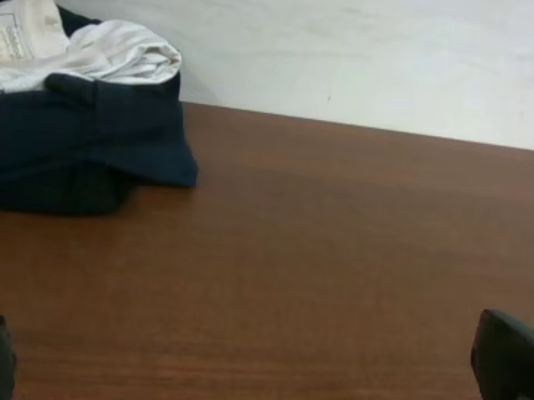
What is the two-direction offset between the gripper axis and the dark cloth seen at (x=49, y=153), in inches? left: 6.1; down: 3.1
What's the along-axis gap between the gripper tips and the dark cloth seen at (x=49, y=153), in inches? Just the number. 10.5
